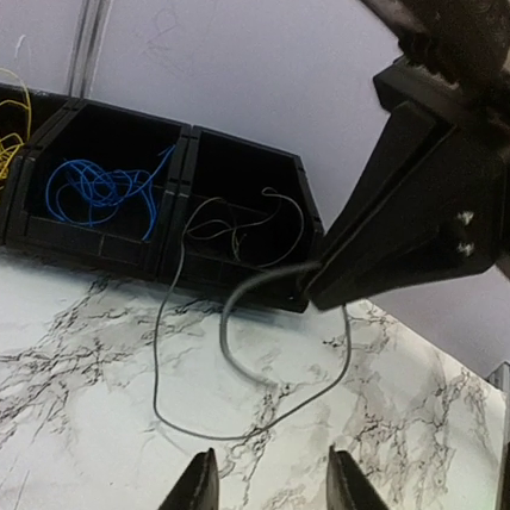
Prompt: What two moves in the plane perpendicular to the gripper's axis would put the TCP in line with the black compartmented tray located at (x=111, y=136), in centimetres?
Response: left by 16.4 centimeters / up by 4.5 centimeters

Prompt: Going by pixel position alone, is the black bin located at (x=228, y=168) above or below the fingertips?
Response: above

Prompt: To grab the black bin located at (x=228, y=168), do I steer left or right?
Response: left

